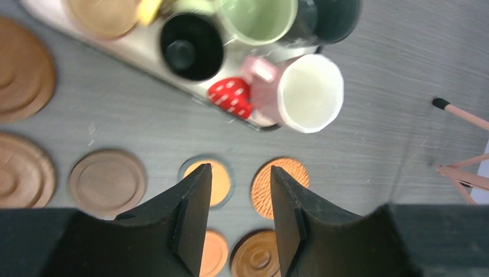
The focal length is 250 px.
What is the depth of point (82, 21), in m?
0.23
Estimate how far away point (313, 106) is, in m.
0.30
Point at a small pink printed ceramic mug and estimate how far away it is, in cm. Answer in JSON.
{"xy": [296, 92], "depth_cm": 29.0}
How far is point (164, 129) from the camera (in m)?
0.33
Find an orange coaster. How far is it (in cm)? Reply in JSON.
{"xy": [290, 164], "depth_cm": 41.3}
